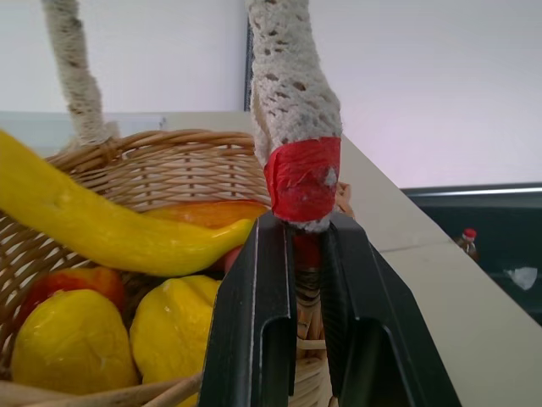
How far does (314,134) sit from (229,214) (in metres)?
0.18

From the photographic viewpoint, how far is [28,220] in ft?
0.57

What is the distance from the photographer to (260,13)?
0.246 ft

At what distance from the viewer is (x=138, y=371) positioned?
0.16 meters

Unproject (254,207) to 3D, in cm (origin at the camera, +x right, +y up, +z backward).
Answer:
(-1.0, -0.3, -25.9)

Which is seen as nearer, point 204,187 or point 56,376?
point 56,376

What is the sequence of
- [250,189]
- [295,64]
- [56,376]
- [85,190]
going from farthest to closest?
[250,189], [85,190], [56,376], [295,64]

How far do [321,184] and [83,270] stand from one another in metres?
0.18

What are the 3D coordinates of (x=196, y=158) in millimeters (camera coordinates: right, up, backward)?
(-55, 35, -262)

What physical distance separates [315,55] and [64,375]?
156mm

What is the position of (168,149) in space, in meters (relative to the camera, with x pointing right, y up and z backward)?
(-0.075, 0.040, -0.257)

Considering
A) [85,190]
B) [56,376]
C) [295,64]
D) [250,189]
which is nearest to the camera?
[295,64]

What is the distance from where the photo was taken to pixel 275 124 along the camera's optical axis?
0.243 ft

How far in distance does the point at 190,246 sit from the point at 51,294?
0.08m

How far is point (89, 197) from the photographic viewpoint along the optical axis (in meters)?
0.19

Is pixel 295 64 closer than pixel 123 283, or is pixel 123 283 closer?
pixel 295 64

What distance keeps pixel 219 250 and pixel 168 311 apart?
0.167 ft

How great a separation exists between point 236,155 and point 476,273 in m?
0.23

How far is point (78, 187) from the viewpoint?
0.628ft

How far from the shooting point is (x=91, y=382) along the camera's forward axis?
0.14 meters

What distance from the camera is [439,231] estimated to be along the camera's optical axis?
0.35 metres

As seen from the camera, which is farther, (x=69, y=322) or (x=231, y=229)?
(x=231, y=229)

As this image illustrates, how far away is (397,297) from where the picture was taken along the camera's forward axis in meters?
0.06
